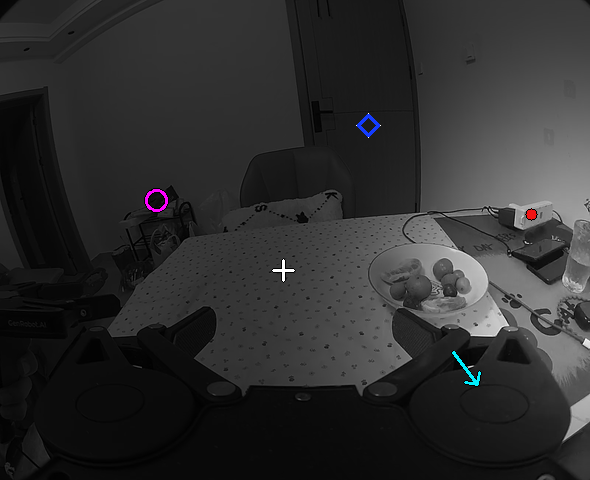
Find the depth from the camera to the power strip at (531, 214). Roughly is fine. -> 0.52 m
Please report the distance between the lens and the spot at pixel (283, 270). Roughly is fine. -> 0.56 m
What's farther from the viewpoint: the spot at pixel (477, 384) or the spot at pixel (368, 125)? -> the spot at pixel (368, 125)
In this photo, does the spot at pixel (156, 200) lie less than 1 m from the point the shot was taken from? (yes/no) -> no
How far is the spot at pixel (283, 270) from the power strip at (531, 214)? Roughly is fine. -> 0.63 m
